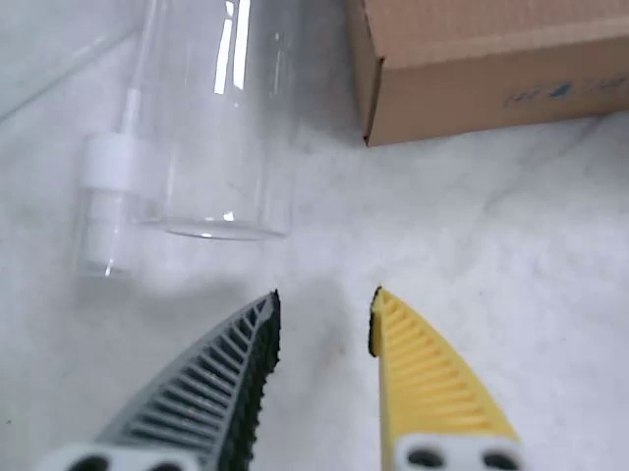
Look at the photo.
- depth reading for the surface at x=473, y=150 (cm): 18.4
- Distance (the surface at x=473, y=150, the surface at x=317, y=306) (cm): 9.1
- range to the surface at x=362, y=175 (cm): 18.6
- the surface at x=317, y=306 camera range (cm): 18.0
- camera depth of the surface at x=340, y=78 (cm): 19.3
- the surface at x=38, y=391 depth (from camera) (cm): 18.4
- the surface at x=553, y=355 z distance from camera (cm): 17.0
- camera depth of the surface at x=509, y=117 (cm): 17.0
